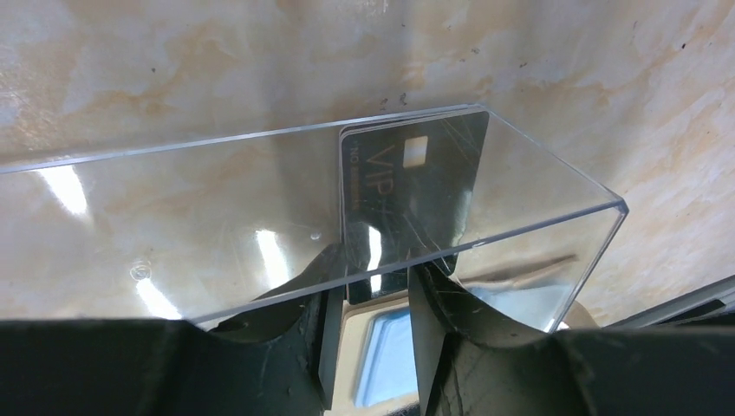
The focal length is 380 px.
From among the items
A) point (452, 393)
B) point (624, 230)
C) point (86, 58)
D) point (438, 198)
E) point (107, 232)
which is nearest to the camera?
point (452, 393)

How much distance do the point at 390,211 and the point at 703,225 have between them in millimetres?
285

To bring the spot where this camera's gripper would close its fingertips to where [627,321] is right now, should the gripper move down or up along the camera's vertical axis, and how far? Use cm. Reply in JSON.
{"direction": "down", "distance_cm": 9.1}

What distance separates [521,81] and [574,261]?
0.482 ft

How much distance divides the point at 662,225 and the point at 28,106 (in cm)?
33.2

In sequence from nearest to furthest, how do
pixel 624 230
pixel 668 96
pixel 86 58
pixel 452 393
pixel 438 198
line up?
pixel 452 393 < pixel 86 58 < pixel 438 198 < pixel 668 96 < pixel 624 230

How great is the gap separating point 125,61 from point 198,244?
0.207ft

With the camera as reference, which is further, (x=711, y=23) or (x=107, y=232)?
(x=711, y=23)

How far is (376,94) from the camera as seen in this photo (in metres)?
0.119

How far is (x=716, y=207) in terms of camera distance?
0.887 feet

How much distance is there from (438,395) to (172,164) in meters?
0.095

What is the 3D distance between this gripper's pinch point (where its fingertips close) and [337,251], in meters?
0.017

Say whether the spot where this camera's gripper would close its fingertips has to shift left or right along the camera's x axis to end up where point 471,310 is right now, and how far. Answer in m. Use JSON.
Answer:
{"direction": "right", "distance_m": 0.022}

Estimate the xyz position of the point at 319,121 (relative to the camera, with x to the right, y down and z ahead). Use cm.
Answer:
(-1.7, -2.7, 11.8)

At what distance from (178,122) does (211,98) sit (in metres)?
0.012

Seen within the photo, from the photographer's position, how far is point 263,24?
0.313ft

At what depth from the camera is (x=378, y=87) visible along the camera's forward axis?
0.118m

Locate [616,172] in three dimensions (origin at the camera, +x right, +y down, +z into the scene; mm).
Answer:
(127, -19, 194)

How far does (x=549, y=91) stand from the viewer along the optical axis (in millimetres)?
144

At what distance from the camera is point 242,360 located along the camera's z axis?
0.045 metres

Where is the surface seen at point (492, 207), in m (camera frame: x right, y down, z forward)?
(0.053, 0.000, 0.166)

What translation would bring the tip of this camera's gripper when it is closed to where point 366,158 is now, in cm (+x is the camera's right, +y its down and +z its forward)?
(-0.3, -3.6, -2.0)

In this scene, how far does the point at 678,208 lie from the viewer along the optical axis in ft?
0.817

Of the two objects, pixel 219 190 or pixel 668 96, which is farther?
pixel 668 96

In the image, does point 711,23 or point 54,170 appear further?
point 711,23

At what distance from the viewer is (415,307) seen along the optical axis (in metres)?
0.112

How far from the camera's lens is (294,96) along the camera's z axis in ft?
0.361
